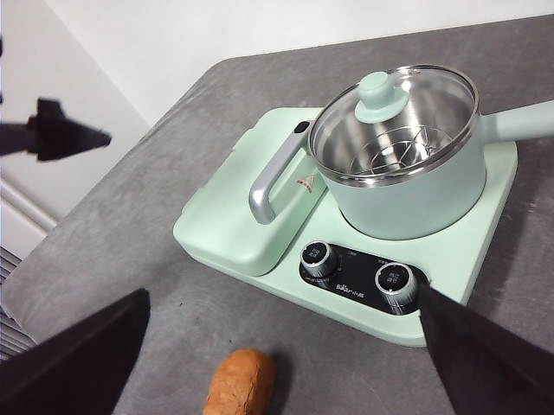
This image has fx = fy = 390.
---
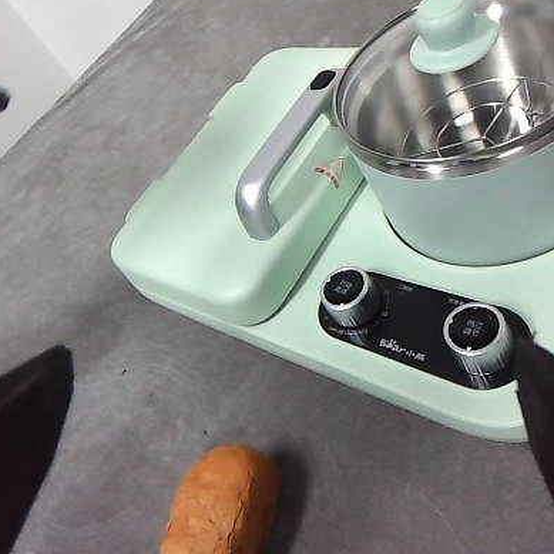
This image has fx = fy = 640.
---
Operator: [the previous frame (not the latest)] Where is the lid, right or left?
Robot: right
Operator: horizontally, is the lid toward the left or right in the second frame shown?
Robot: right
